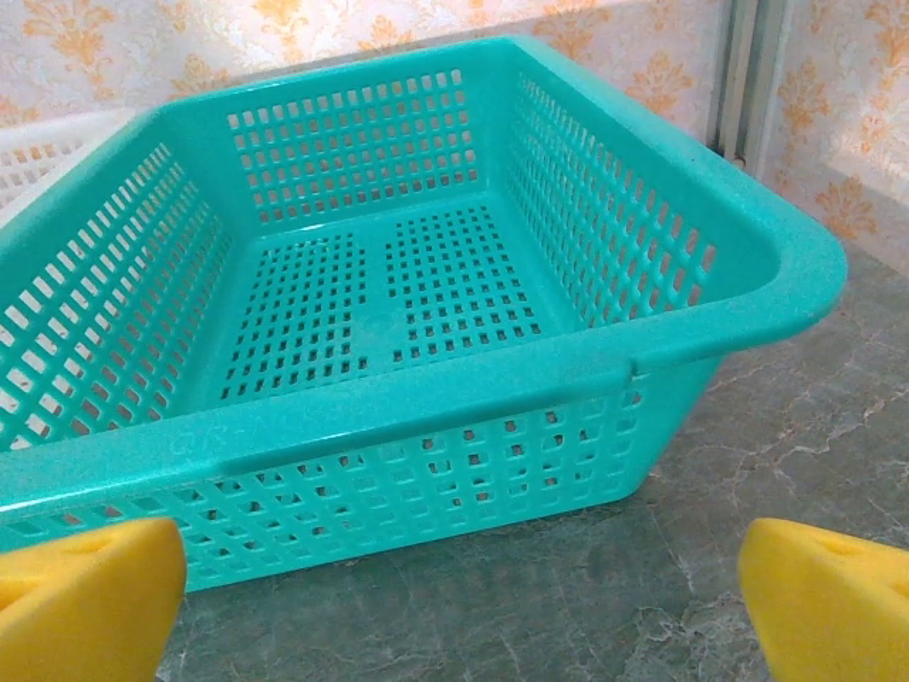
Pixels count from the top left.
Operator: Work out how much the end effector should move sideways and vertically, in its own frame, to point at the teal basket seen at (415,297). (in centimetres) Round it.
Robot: 3 centimetres to the left, 5 centimetres down
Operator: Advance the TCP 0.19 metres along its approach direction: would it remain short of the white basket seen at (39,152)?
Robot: Yes
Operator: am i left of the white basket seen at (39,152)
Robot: No
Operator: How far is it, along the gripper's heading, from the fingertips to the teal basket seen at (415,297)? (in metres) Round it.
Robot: About 0.23 metres
